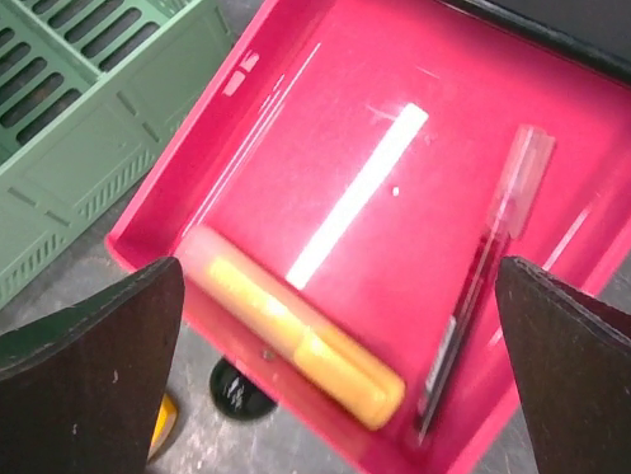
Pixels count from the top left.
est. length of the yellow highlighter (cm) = 11.7
